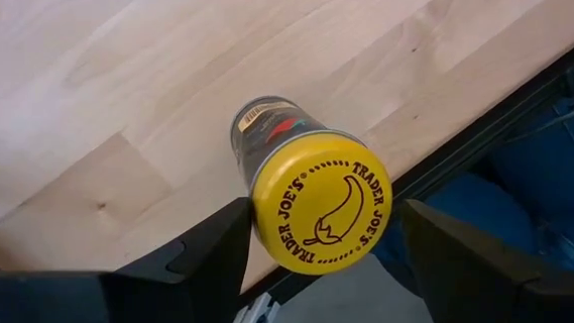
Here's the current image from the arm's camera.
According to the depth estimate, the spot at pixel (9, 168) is 19cm from the camera.
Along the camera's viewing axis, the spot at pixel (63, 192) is 20cm out.
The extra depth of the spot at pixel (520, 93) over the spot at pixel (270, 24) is 5cm.
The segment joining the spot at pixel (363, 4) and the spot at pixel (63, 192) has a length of 22cm.
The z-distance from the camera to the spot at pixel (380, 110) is 23cm.
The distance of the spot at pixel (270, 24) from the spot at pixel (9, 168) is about 17cm.
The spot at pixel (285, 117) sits 14cm from the camera.
